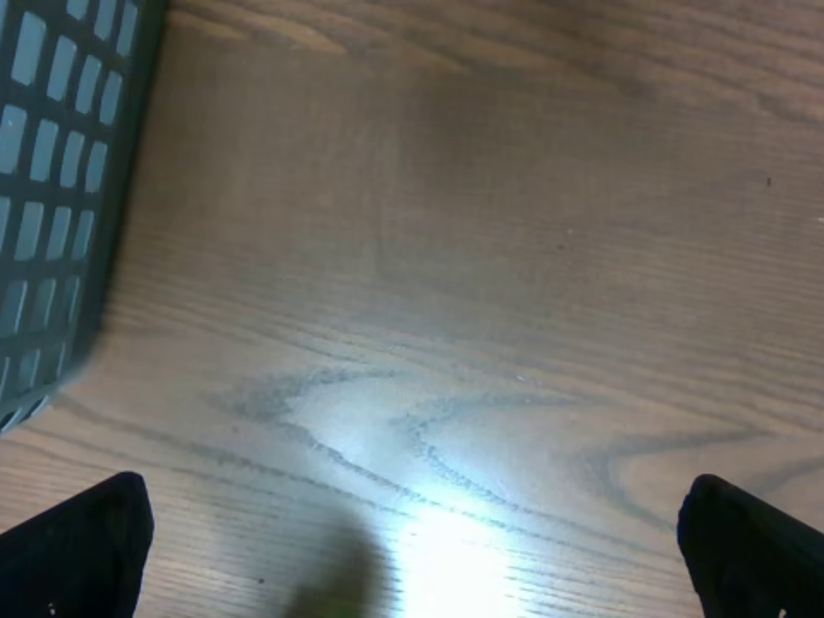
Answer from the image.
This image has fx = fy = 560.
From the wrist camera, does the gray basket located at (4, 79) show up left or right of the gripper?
left
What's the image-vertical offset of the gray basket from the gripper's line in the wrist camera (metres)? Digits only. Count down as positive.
-0.059
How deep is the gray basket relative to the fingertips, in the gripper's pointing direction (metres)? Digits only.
0.156
